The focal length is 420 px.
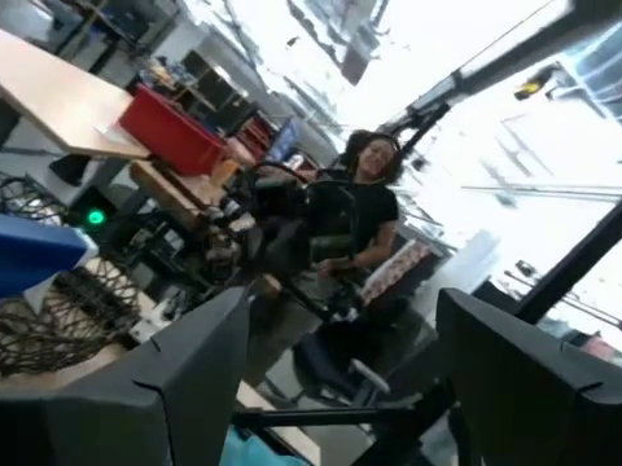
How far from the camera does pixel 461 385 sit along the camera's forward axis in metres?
0.091

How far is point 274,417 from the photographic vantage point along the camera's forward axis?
0.690m

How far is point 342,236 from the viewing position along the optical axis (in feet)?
1.671

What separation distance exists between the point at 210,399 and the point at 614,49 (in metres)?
2.967

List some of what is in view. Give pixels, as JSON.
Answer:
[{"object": "seated person", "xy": [362, 206]}]

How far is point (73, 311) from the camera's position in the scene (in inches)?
24.32

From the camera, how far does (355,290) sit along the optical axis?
183.3 centimetres

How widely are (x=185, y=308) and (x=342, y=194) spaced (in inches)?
18.42

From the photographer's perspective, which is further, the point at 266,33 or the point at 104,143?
the point at 266,33

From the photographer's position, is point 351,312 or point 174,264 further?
point 174,264

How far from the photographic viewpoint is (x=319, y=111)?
5283 millimetres

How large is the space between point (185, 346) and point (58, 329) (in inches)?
23.75

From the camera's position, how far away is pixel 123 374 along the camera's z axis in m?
0.062

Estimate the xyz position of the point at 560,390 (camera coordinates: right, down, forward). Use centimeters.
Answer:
(3.7, 2.4, 6.2)

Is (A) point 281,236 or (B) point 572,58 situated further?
(B) point 572,58

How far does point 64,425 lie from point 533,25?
97.05 inches

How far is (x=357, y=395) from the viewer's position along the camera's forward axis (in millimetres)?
2613

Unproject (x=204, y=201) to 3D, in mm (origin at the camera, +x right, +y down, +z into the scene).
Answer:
(-490, -145, 1923)
